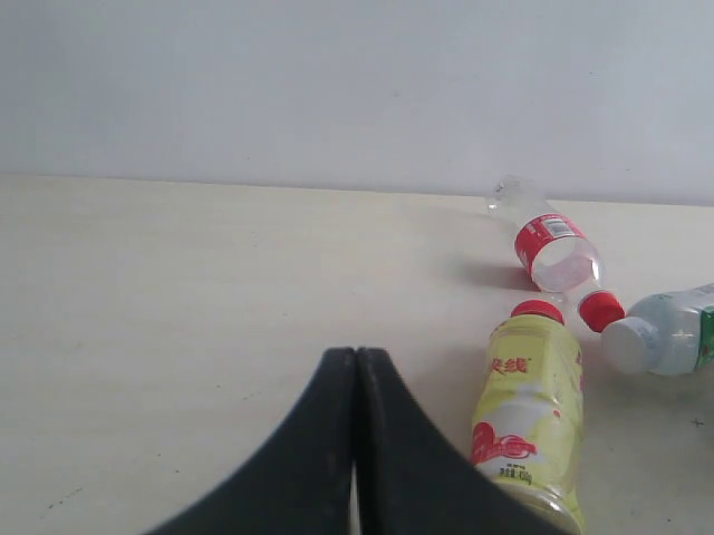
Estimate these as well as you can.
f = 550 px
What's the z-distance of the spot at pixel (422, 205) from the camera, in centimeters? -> 67.8 centimeters
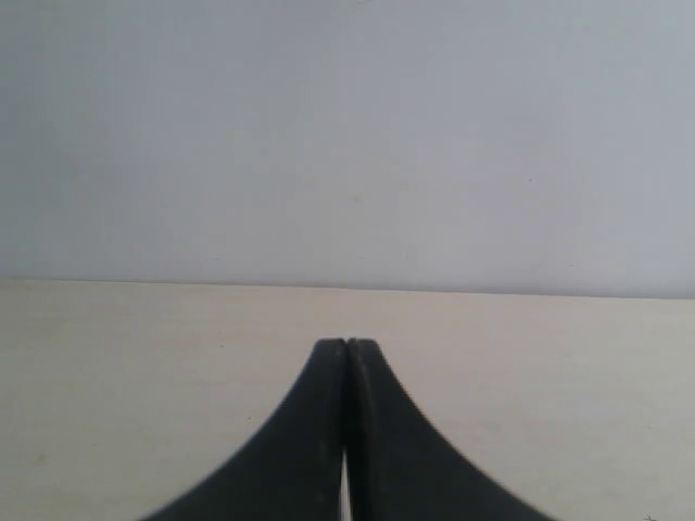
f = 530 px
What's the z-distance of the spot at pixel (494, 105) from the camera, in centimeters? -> 66.8 centimeters
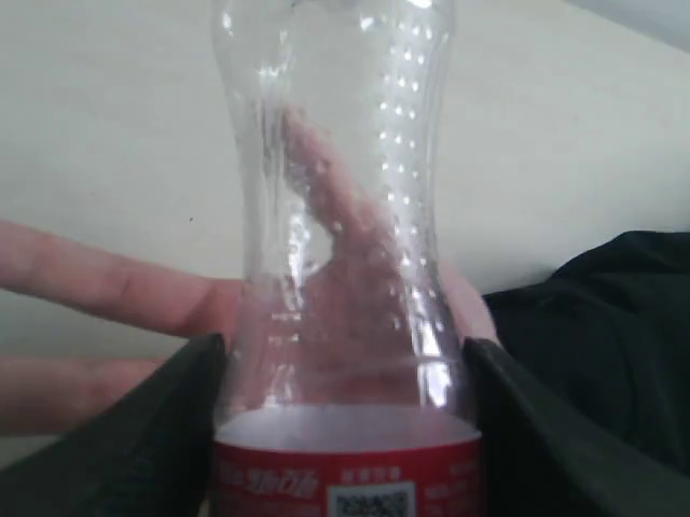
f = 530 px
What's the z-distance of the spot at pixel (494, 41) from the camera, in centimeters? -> 41.5 centimeters
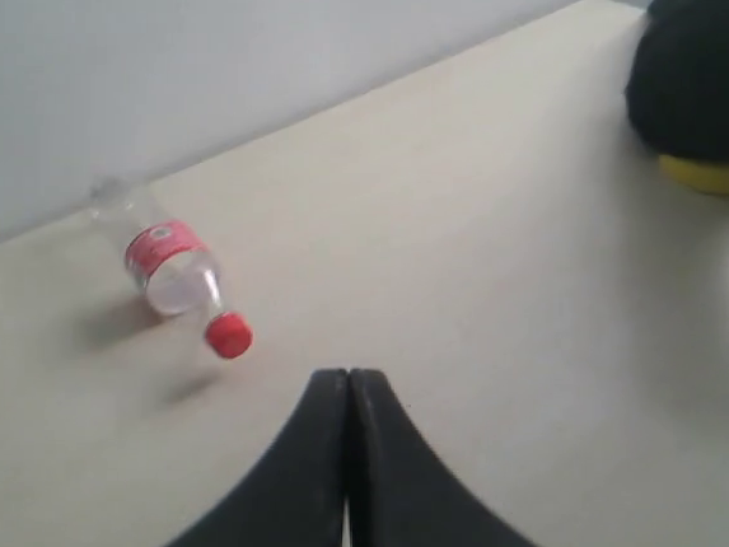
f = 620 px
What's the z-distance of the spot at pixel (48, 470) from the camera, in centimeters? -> 41.6 centimeters
